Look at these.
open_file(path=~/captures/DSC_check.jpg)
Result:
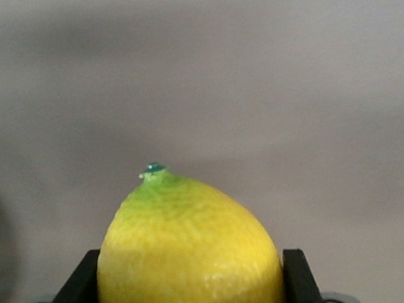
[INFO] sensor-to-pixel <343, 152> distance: 0.251 m.
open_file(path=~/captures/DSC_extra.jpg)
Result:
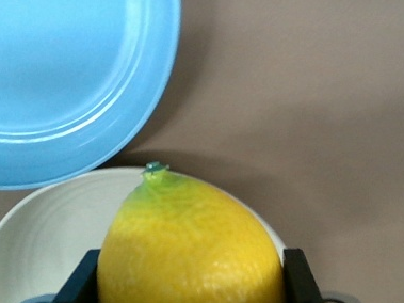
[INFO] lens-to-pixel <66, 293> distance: 0.129 m.
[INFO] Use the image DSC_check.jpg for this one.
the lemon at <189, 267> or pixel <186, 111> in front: The lemon at <189, 267>.
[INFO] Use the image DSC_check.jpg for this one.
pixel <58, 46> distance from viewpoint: 0.241 m.
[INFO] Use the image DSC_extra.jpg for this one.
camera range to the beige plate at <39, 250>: 0.290 m.
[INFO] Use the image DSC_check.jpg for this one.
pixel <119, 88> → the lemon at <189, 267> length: 0.152 m.
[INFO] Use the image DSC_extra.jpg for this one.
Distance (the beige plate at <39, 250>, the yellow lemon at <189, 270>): 0.201 m.
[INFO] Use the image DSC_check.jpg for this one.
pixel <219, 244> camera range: 0.130 m.
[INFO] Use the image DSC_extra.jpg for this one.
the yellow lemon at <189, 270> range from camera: 0.122 m.
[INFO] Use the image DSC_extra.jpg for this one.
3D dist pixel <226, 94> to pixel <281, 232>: 0.104 m.
